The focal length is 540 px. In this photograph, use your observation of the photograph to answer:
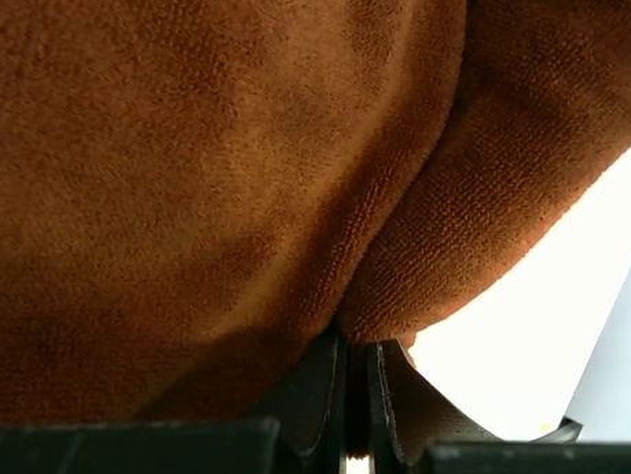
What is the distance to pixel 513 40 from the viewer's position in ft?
0.452

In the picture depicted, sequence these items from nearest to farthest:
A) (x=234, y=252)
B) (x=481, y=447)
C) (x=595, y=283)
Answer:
(x=481, y=447) < (x=234, y=252) < (x=595, y=283)

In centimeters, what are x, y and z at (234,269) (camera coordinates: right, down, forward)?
(-1.8, 0.7, 12.1)

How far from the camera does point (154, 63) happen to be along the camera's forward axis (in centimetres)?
9.5

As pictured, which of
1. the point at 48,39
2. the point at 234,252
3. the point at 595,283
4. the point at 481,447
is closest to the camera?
the point at 481,447

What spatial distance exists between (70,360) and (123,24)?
60 mm

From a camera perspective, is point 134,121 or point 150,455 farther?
point 134,121

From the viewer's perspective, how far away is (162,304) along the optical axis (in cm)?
11.2

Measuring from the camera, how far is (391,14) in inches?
5.12

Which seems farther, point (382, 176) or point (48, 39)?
point (382, 176)

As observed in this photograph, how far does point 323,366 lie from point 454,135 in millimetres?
73

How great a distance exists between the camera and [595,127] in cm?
12.9

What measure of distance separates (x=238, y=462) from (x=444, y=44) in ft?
0.440

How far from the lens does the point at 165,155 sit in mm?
101

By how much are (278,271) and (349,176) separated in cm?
3.0

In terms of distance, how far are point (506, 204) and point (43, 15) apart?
10.5 cm

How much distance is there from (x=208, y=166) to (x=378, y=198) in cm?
4.7

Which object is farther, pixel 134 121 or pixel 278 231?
pixel 278 231

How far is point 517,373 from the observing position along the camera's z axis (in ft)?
1.023

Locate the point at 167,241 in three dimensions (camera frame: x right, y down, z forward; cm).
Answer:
(-2.8, 0.1, 10.7)

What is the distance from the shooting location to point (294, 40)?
11.3cm

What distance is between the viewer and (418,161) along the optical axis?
0.141 meters

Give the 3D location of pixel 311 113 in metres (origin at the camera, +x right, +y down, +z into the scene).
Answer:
(-0.001, -0.027, 0.123)
